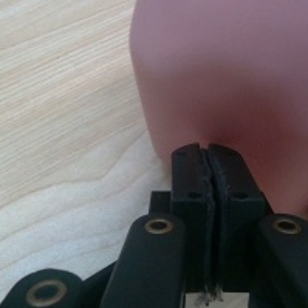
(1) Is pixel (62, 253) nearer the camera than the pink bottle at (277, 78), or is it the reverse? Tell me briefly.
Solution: That's the pink bottle at (277, 78).
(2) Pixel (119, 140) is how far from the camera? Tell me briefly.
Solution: Estimated at 15.5 cm.
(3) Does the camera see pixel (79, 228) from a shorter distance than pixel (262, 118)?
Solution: no
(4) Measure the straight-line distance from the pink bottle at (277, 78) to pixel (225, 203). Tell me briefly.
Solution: Straight line: 4.2 cm.
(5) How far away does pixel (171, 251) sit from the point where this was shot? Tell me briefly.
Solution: Close to 6.5 cm.
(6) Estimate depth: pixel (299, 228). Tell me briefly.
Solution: 7.1 cm, roughly.
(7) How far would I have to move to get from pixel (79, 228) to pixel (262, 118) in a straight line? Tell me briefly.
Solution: About 8.2 cm, straight-line.
